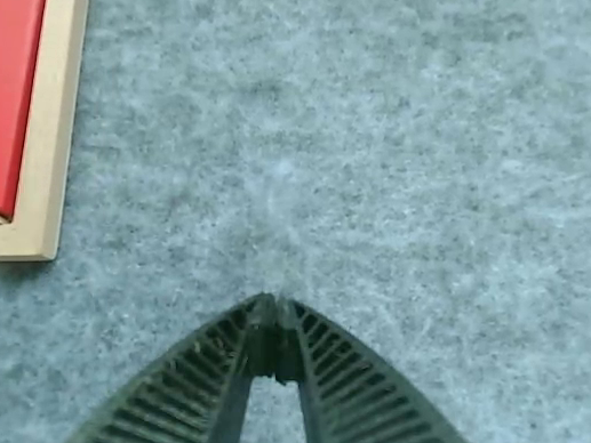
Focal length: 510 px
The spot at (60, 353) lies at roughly 15 centimetres from the camera.
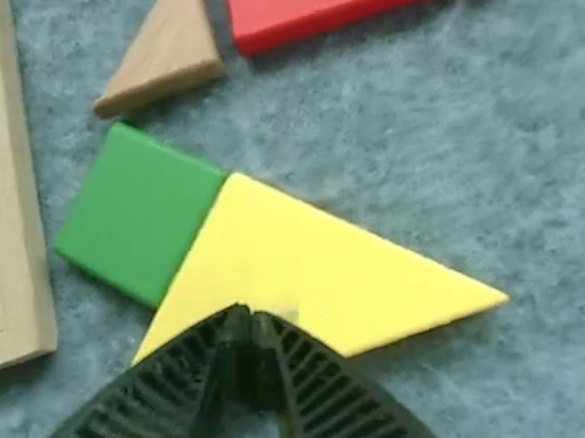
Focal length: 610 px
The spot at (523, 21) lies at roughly 15 centimetres from the camera.
